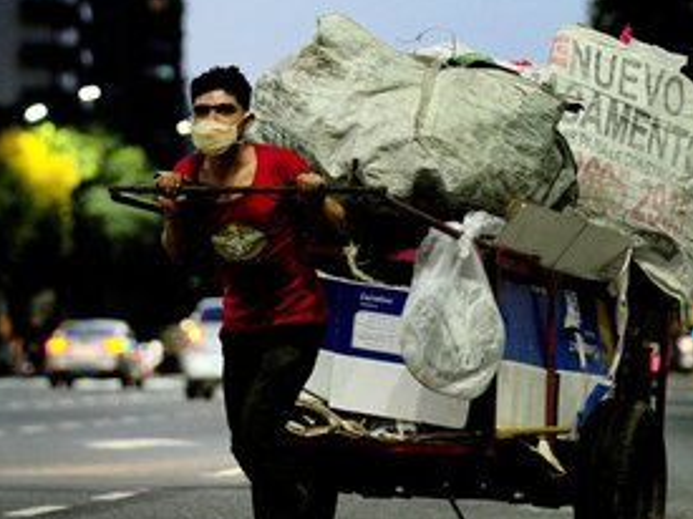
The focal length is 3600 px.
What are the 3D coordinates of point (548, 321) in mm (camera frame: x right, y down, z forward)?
(764, 234, 13706)

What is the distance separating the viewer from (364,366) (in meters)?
13.7

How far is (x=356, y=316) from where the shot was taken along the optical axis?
13.7m

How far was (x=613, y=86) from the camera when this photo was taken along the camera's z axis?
14640 mm

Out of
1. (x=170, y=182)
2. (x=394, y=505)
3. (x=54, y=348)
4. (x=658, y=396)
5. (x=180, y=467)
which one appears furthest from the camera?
(x=54, y=348)

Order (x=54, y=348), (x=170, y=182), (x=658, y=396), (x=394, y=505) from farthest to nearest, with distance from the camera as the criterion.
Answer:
(x=54, y=348) > (x=394, y=505) > (x=658, y=396) > (x=170, y=182)

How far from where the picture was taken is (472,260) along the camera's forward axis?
13.1 meters

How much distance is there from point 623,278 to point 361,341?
121 cm

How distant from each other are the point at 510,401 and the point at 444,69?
142 centimetres

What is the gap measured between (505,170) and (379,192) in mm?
829

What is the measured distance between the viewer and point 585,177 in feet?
47.5

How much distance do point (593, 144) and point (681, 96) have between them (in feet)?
1.91

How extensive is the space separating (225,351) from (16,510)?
5.10 metres

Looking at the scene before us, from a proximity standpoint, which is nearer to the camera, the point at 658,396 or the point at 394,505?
the point at 658,396

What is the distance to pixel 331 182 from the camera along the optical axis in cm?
1315

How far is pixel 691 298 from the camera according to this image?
48.3 ft

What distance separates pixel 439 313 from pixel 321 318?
1.42 ft

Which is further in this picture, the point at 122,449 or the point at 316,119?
the point at 122,449

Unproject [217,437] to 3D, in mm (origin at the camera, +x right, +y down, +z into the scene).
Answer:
(-1253, 1732, 35152)

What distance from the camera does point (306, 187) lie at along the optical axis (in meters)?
12.8

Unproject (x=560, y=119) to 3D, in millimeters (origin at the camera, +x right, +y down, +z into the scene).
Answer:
(841, -550, 14175)

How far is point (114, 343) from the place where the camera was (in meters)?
75.1

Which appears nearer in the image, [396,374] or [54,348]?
[396,374]
